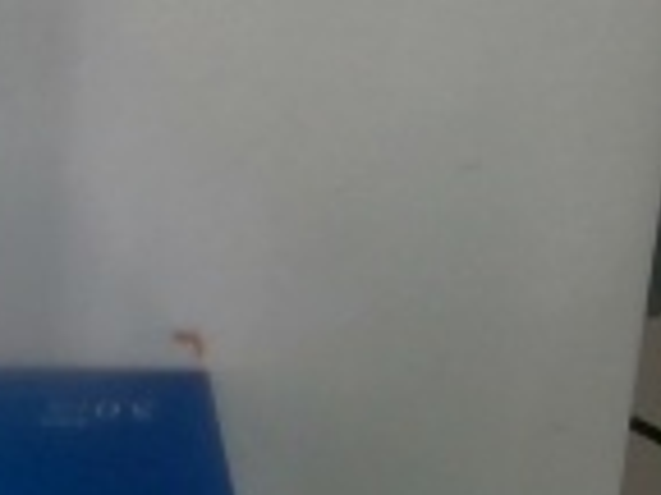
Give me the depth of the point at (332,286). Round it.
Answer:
It's about 0.32 m away.
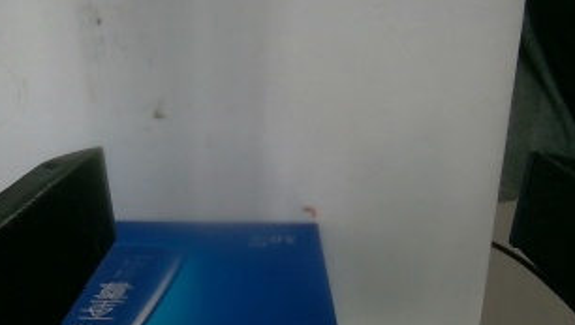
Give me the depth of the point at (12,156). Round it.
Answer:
It's about 0.30 m away.
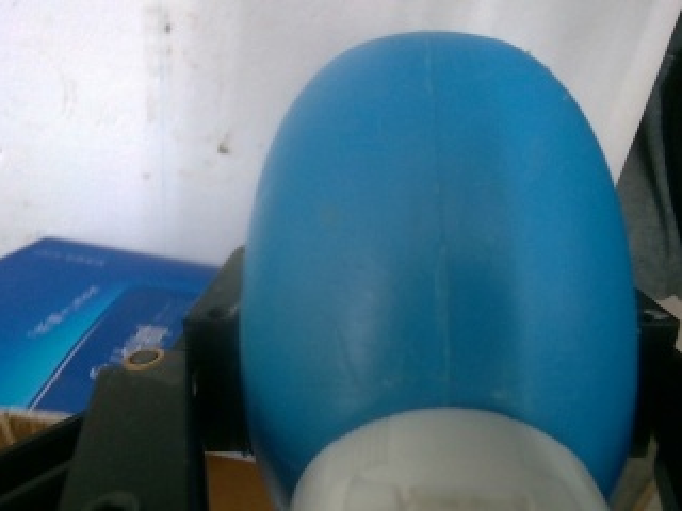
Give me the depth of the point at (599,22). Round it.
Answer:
It's about 0.25 m away.
